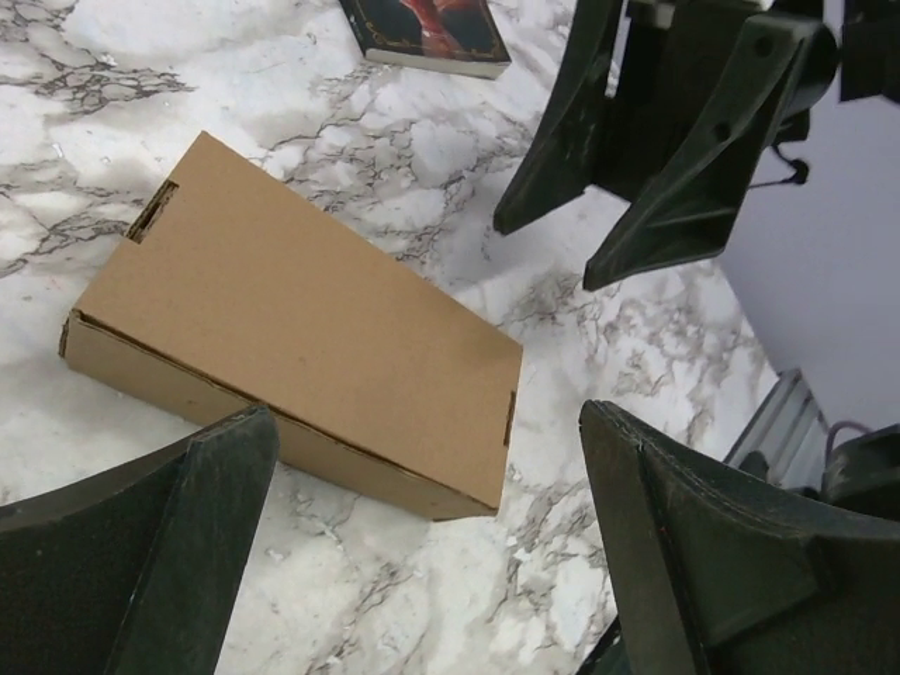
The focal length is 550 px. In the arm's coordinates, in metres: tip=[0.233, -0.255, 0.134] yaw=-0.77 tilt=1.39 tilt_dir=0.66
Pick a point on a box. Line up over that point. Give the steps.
Box: pixel (235, 298)
Spot straight below the gripper: (259, 492)
Offset right in the picture ≈ -0.038 m
Offset up in the picture ≈ 0.056 m
Picture right, in the arm's axes = (cos(yaw), sin(yaw)) = (cos(-0.77), sin(-0.77)) = (0.718, -0.696)
Picture up, in the arm's axes = (-sin(yaw), cos(yaw)) = (0.696, 0.718)
Move = offset right × picture right + offset up × picture up = -0.038 × (0.718, -0.696) + 0.056 × (0.696, 0.718) = (0.012, 0.067) m
Target = tip + move = (0.233, -0.255) + (0.012, 0.067) = (0.245, -0.188) m
Distance to move = √(0.012² + 0.067²) = 0.068 m
Lined up already (within 0.02 m)? 0.068 ≥ 0.02, so no
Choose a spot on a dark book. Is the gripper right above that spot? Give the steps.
Dark book: pixel (447, 35)
Spot straight below the gripper: (259, 492)
Offset right in the picture ≈ 0.084 m
Offset up in the picture ≈ 0.357 m
Picture right, in the arm's axes = (cos(yaw), sin(yaw)) = (cos(-0.77), sin(-0.77)) = (0.718, -0.696)
Picture up, in the arm's axes = (-sin(yaw), cos(yaw)) = (0.696, 0.718)
Move = offset right × picture right + offset up × picture up = 0.084 × (0.718, -0.696) + 0.357 × (0.696, 0.718) = (0.309, 0.198) m
Target = tip + move = (0.233, -0.255) + (0.309, 0.198) = (0.542, -0.057) m
Distance to move = √(0.309² + 0.198²) = 0.367 m
Lined up (within 0.02 m)? 0.367 ≥ 0.02, so no
